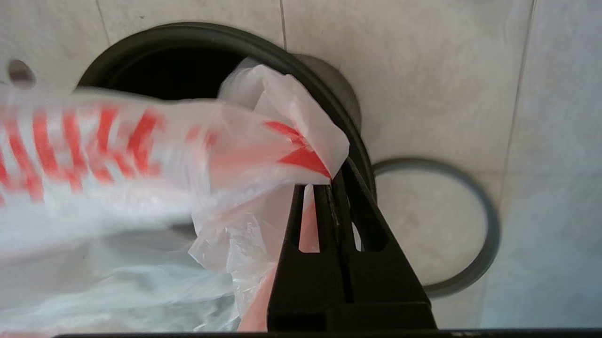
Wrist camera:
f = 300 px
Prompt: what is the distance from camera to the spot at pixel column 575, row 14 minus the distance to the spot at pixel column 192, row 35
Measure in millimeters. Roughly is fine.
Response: 127

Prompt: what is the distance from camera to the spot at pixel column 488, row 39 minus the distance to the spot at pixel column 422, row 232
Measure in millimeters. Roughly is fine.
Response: -123

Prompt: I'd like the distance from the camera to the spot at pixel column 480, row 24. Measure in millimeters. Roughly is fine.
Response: 333

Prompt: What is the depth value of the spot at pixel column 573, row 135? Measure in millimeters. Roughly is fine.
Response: 356

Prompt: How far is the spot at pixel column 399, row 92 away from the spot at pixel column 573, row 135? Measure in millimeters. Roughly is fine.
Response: 211

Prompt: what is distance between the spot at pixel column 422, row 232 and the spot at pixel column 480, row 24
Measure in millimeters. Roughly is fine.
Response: 289

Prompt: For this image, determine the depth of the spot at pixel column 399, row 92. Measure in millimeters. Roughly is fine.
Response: 385

